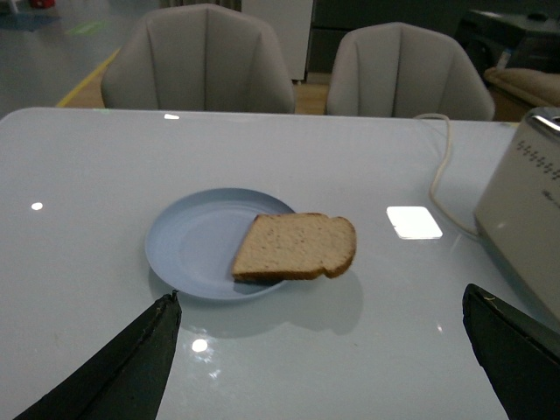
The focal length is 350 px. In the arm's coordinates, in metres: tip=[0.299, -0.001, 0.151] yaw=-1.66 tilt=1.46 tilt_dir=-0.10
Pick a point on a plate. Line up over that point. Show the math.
Plate: pixel (197, 245)
Spot straight below the gripper: below the picture
Error right in the picture ≈ -0.087 m
Error up in the picture ≈ 0.264 m
Picture right, in the arm's axes = (cos(yaw), sin(yaw)) = (cos(-1.66), sin(-1.66)) = (-0.089, -0.996)
Picture up, in the arm's axes = (-sin(yaw), cos(yaw)) = (0.996, -0.089)
Move = error right · picture right + error up · picture up = -0.087 · (-0.089, -0.996) + 0.264 · (0.996, -0.089) = (0.271, 0.063) m
New position = tip + move = (0.299, -0.001) + (0.271, 0.063) = (0.570, 0.062) m
Length of the move = √(0.271² + 0.063²) = 0.278 m
Lined up before the move (within 0.02 m)? 0.278 ≥ 0.02, so no
